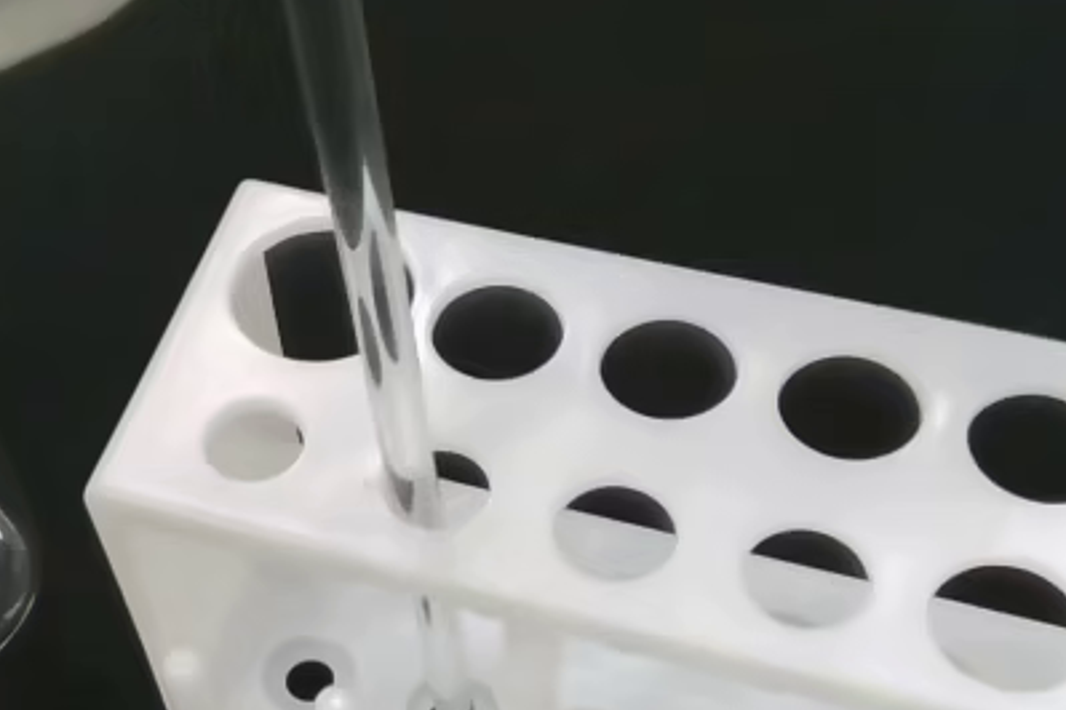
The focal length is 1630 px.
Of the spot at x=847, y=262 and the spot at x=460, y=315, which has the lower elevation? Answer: the spot at x=847, y=262
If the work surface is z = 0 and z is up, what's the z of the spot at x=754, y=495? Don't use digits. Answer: nine centimetres
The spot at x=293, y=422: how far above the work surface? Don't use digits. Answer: eight centimetres
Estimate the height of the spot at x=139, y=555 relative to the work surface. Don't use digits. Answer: seven centimetres
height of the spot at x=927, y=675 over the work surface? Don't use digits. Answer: nine centimetres
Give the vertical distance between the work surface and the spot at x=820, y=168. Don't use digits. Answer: zero centimetres
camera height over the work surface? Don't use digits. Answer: thirty centimetres
